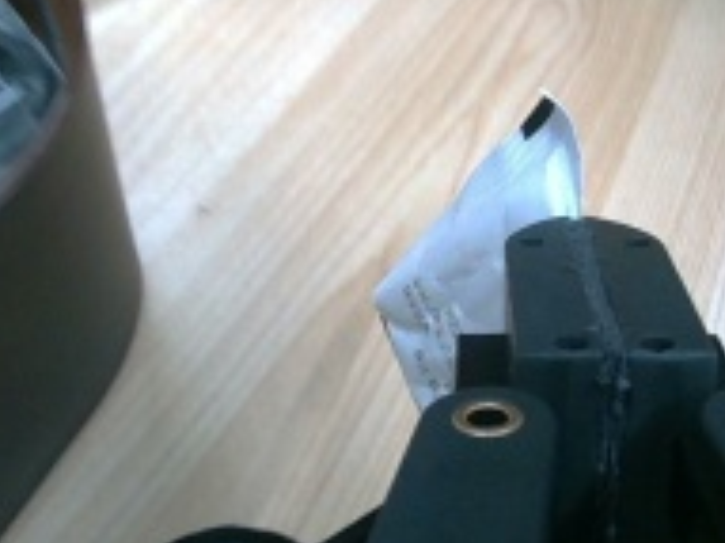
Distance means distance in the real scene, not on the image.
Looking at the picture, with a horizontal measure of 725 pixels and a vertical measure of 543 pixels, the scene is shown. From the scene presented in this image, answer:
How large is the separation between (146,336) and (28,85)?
0.056m

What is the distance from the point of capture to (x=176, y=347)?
165 mm

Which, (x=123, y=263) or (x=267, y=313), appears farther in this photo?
(x=267, y=313)

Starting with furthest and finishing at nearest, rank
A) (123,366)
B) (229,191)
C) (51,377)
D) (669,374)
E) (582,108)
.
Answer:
1. (582,108)
2. (229,191)
3. (123,366)
4. (51,377)
5. (669,374)

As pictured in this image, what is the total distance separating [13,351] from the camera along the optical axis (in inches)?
4.76

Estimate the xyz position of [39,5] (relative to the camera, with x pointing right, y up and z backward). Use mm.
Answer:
(-44, 37, -128)

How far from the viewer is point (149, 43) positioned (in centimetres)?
20.8

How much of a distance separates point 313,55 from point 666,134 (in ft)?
0.305

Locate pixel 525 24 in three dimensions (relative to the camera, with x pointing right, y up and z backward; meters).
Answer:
(0.045, 0.068, -0.227)

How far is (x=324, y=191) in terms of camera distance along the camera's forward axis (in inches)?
7.44

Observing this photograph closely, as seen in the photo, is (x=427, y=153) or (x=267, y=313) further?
(x=427, y=153)

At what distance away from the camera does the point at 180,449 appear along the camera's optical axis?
0.155 metres

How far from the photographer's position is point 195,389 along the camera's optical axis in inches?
6.35

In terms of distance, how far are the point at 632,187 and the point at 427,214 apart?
0.053 meters

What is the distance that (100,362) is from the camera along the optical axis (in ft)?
0.493

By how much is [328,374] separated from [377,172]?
52 mm

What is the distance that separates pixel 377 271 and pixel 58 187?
0.077m

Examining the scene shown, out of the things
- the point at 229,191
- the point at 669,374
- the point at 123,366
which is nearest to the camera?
the point at 669,374

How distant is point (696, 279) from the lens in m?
0.185

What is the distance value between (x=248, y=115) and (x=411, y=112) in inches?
1.50

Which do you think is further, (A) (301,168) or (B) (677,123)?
(B) (677,123)

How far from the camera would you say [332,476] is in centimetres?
15.4

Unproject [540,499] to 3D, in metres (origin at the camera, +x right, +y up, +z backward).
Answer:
(0.014, -0.018, -0.064)
